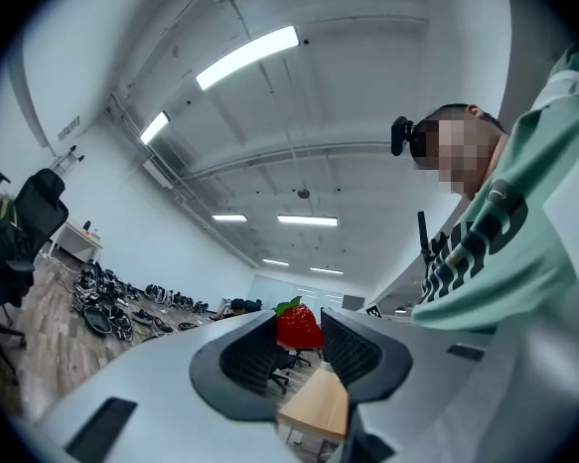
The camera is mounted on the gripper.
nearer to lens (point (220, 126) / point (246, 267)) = Point (220, 126).
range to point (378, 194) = 281 cm.
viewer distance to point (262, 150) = 255 cm.
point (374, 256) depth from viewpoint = 501 cm.
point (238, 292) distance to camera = 650 cm.
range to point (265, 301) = 611 cm.
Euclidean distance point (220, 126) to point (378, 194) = 336 cm.
